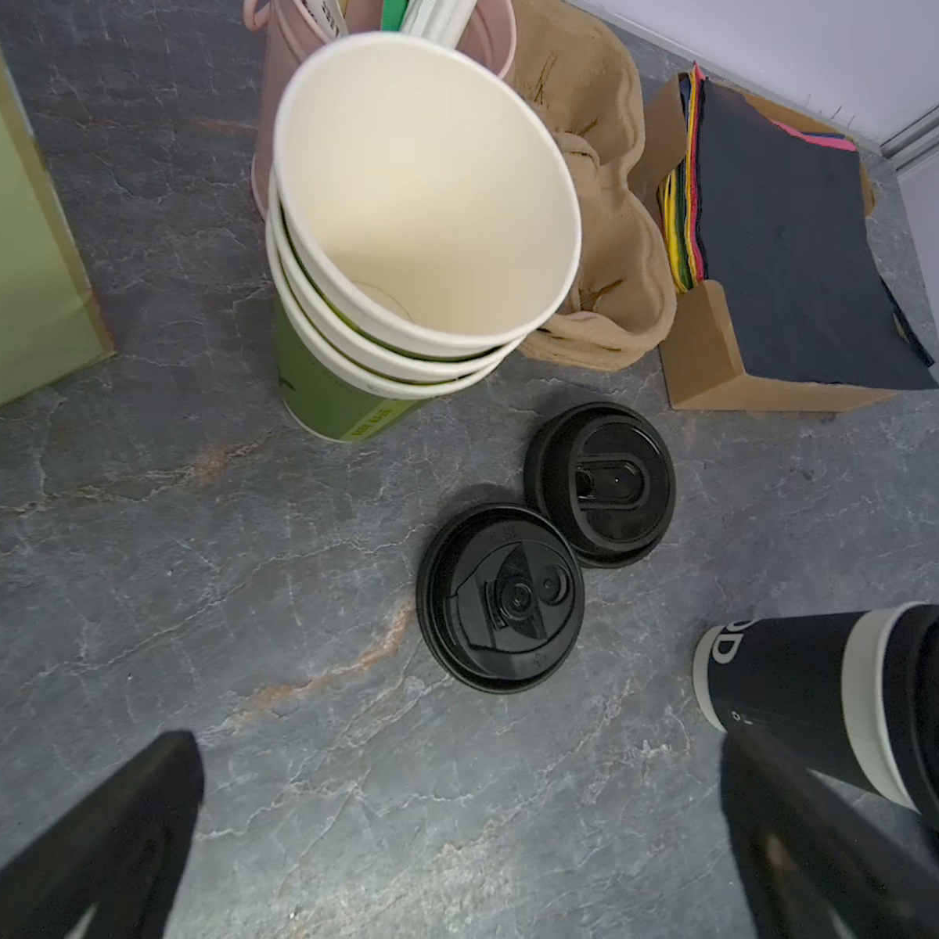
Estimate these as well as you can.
Question: If a hand at the photo's centre retreats from the cardboard box at [708, 379], does it go right or left?
Answer: left

Question: Once the photo is flipped top to bottom, which side of the frame holds the cardboard box at [708, 379], right or left?
Answer: right

